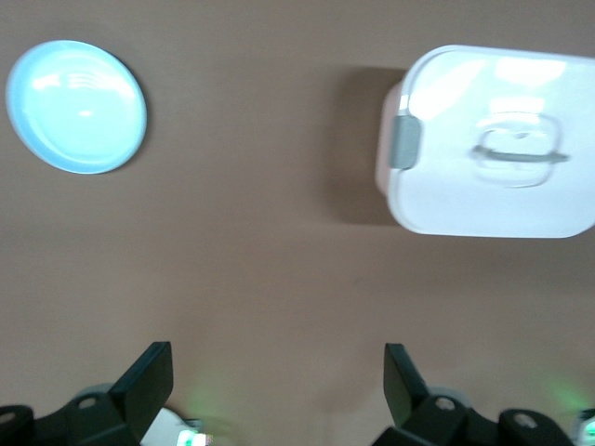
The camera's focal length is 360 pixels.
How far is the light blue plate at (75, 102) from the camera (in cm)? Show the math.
Actual size ≈ 18.3 cm
Edge pixels: (76, 42), (76, 172)
Apparent size = 172 − 42 = 130 px
Depth = focal length × actual size / apparent size = 360 × 18.3 / 130 = 50.7 cm
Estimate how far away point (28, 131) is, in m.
0.524
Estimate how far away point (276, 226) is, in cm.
61.8
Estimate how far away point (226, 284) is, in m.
0.637
